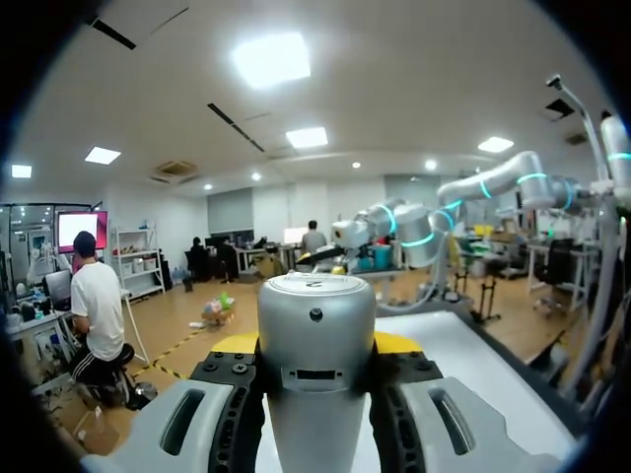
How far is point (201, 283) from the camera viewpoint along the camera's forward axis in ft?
15.056

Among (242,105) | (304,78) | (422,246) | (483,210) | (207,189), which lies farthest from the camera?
(207,189)

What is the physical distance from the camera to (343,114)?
2419 millimetres

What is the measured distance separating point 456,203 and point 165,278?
534.0 cm

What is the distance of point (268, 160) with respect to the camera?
12.489 ft

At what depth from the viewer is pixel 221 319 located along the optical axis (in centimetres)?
229.6

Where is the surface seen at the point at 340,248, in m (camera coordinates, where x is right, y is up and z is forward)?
(0.056, -0.013, 0.584)

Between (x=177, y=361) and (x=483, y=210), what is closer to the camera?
(x=177, y=361)

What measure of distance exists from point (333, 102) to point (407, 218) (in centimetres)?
230.4

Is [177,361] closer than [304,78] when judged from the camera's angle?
Yes

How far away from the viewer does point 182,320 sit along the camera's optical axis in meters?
2.346

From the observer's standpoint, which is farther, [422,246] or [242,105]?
[242,105]

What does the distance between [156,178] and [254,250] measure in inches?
118.21

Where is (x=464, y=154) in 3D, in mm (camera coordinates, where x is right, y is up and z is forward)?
(3134, 1957, 3440)

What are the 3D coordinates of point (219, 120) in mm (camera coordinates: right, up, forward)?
(-1305, 1591, 2119)

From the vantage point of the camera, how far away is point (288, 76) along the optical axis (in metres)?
1.490

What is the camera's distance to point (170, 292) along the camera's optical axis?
3.684 m

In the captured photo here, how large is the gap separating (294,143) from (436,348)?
3470 millimetres

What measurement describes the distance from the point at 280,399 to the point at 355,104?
281.3cm

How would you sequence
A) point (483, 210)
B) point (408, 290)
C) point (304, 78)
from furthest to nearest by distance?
1. point (483, 210)
2. point (408, 290)
3. point (304, 78)

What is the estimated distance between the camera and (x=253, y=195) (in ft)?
17.040

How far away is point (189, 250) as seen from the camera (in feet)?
15.575

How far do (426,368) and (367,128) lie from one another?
3.391 m
